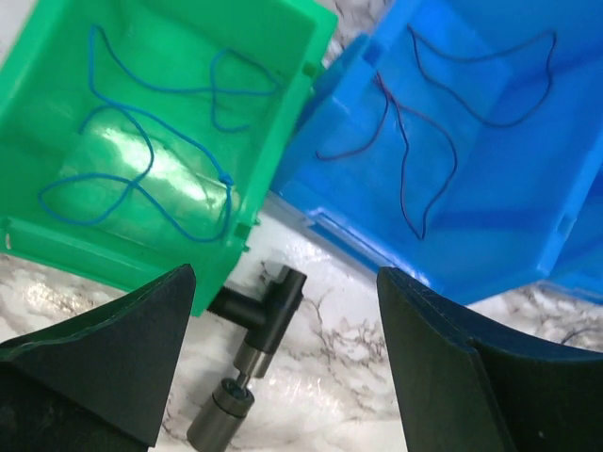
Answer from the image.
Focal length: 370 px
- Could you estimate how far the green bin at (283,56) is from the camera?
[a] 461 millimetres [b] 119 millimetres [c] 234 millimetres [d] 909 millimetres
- c
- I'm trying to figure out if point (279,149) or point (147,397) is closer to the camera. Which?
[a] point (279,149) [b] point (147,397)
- b
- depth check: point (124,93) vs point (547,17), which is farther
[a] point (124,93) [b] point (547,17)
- b
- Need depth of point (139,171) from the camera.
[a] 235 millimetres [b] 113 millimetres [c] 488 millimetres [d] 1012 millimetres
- a
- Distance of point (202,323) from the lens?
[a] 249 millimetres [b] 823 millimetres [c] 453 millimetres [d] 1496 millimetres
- a
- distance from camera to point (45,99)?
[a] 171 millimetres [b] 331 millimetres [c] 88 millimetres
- a
